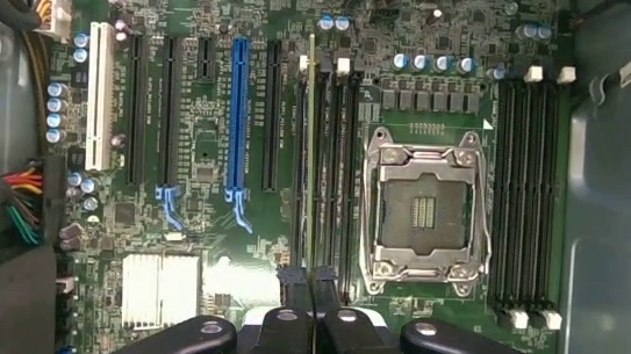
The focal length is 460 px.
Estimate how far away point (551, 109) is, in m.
0.279
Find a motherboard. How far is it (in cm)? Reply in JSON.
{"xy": [257, 123], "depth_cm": 28.0}
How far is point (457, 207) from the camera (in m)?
0.281
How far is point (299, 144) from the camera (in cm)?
28.0
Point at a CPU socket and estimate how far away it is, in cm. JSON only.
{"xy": [424, 231], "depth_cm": 28.1}
